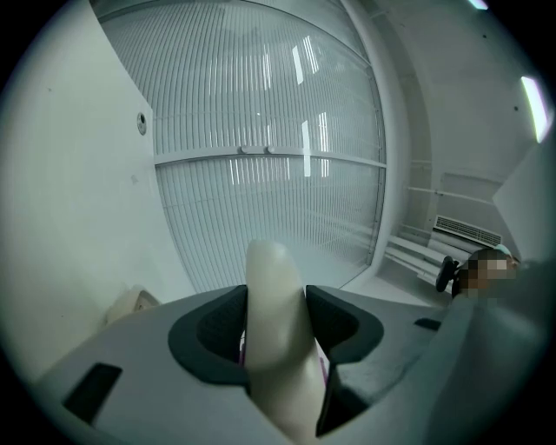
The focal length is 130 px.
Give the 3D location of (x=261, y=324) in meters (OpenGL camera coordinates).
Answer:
(-0.013, -0.072, -0.077)

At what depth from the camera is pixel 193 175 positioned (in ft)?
1.398

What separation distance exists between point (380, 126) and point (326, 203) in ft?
3.419

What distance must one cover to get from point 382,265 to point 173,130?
2.383 m

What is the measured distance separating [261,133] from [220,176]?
0.808 feet

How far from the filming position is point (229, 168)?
480 millimetres

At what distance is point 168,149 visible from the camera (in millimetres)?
347

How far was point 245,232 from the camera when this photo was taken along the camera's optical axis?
0.576 meters

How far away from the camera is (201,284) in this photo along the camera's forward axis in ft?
1.741

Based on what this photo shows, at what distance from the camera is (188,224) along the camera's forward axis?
18.02 inches

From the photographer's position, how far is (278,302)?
3.41 inches

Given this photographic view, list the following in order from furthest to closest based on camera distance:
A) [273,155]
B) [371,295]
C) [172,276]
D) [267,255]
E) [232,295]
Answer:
[371,295], [273,155], [172,276], [267,255], [232,295]

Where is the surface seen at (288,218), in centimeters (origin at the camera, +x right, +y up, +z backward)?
(4.8, 1.6, -66.2)

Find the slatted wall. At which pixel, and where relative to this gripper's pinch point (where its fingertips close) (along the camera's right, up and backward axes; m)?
(260, 130), offset (-0.088, 0.430, -0.367)

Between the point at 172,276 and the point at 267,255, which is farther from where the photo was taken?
the point at 172,276

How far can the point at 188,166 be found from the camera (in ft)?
1.341

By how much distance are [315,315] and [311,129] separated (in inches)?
29.53

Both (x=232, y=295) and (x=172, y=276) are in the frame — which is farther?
(x=172, y=276)
